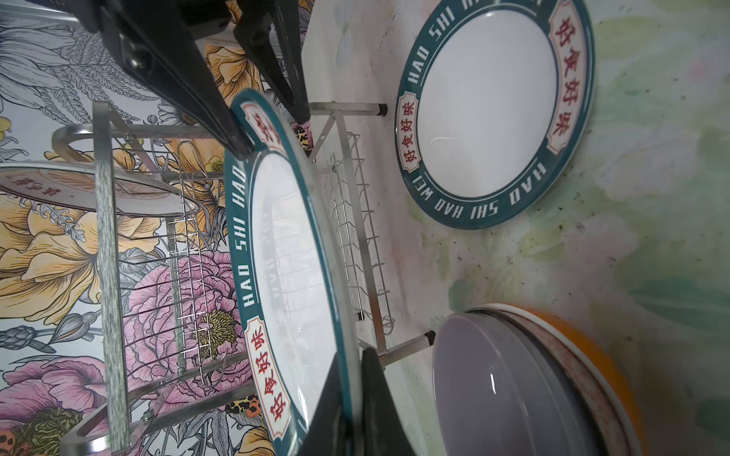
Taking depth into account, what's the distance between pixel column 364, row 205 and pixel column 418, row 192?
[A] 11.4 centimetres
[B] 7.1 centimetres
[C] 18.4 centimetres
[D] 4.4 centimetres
C
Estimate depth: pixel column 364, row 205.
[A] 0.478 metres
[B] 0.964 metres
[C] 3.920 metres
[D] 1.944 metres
A
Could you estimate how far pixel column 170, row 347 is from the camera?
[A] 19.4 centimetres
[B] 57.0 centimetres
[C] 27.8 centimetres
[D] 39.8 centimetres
B
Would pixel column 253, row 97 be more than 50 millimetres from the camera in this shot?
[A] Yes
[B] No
A
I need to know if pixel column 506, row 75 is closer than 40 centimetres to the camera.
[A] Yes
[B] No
A
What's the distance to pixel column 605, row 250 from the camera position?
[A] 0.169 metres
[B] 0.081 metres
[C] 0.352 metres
A
